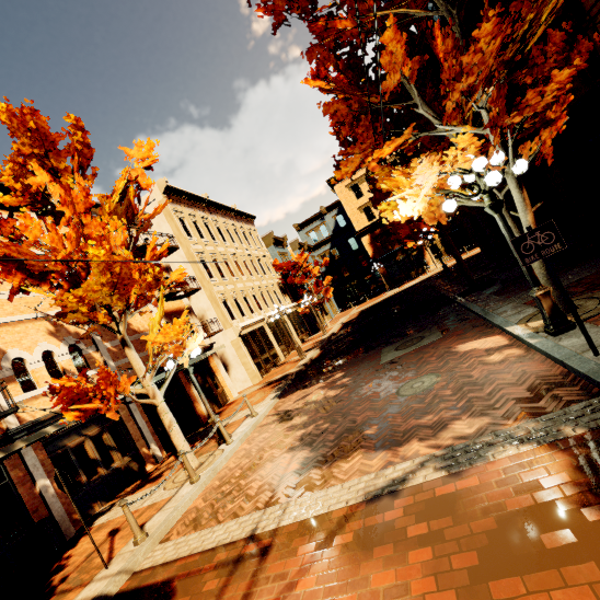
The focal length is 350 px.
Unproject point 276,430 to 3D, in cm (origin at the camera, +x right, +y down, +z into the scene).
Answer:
(-68, 376, 979)

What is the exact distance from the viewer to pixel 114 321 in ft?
29.7

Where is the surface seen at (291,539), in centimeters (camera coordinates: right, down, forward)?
(-11, 322, 454)

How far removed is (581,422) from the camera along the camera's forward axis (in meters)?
4.08

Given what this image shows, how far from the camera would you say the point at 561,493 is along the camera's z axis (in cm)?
327

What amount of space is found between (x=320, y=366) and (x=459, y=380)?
9.89 meters

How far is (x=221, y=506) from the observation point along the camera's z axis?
6.66 metres

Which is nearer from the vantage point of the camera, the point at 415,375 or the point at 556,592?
the point at 556,592

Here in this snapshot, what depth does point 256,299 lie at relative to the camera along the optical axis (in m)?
27.4

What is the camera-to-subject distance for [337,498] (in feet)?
16.2

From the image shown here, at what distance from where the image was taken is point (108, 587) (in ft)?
17.6

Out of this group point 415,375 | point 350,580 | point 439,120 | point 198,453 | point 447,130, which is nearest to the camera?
point 350,580

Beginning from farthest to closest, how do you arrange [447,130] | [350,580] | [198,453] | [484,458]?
1. [198,453]
2. [447,130]
3. [484,458]
4. [350,580]

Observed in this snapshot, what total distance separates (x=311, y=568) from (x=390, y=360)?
25.5ft

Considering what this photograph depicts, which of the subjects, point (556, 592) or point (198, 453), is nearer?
point (556, 592)

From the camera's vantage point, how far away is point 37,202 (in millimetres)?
9722

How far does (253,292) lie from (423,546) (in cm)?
2451

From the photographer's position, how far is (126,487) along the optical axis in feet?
38.1

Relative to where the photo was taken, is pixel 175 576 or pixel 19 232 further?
pixel 19 232

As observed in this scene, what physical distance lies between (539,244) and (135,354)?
30.6 ft

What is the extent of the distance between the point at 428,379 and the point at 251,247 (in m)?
26.3

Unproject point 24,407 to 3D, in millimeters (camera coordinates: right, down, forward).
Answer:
(-8166, 3216, 9942)

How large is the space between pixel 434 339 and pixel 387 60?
24.3 feet
